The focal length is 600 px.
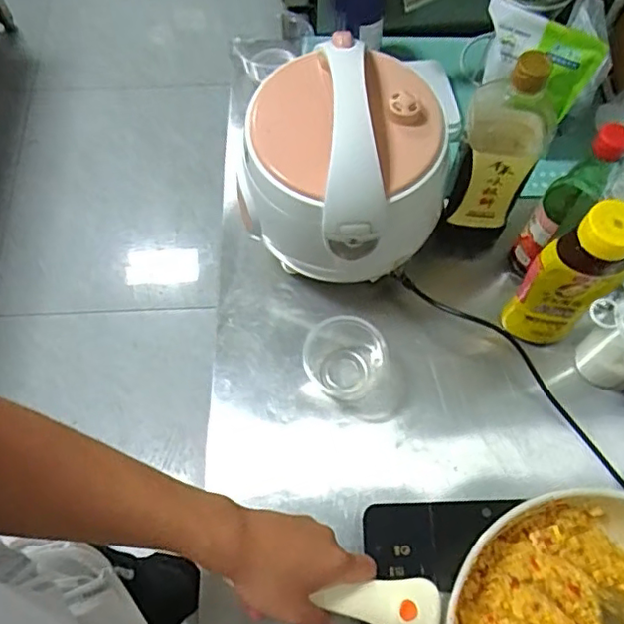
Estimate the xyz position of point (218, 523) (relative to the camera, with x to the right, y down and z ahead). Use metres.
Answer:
(-0.065, 0.147, 0.413)

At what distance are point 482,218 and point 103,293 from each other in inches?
48.59

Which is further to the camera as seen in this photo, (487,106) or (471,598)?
(487,106)

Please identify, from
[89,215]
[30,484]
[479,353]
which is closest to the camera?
[30,484]

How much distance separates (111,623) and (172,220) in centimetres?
137.0

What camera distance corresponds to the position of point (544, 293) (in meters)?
0.629

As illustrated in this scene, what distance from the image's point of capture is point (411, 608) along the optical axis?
0.476 metres

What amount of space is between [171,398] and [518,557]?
115.4 centimetres

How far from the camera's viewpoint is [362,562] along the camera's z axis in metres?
0.476

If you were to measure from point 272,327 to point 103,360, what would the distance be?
3.252 feet

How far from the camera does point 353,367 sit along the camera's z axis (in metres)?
0.726

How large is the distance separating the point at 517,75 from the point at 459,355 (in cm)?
38.0

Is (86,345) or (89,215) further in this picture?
(89,215)

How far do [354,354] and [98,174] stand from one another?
4.558 feet

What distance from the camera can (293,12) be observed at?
85.2 cm

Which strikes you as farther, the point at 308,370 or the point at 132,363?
the point at 132,363

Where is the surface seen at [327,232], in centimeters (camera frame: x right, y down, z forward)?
(1.5, -7.9, 59.1)

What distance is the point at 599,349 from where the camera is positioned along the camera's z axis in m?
0.666

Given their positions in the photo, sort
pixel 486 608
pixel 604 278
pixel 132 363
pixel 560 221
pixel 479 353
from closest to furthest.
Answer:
pixel 486 608 → pixel 604 278 → pixel 560 221 → pixel 479 353 → pixel 132 363

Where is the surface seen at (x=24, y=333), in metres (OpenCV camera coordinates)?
(-0.787, 0.059, 1.643)

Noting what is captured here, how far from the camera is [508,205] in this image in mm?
688

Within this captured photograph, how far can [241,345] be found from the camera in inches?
28.86

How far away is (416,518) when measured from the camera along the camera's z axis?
0.589 meters
